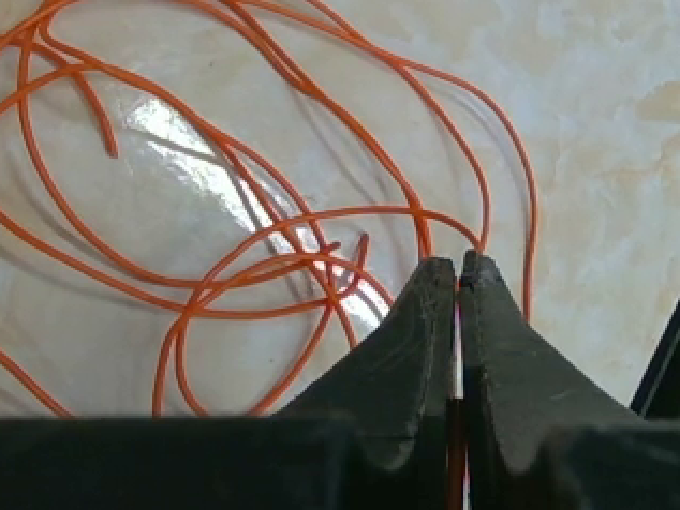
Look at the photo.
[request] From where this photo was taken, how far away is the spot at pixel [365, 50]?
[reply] Looks like 24.3 cm.
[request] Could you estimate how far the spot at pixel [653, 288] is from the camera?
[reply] 27.8 cm.
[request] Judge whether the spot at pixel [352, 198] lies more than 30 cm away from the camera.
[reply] No.
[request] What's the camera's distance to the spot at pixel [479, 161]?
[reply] 25.5 cm from the camera.
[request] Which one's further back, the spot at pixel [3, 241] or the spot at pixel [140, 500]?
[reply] I think the spot at pixel [3, 241].
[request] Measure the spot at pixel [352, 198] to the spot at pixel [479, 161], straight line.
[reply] Roughly 4.5 cm.
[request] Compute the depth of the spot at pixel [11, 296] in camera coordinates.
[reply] 20.0 cm, roughly.
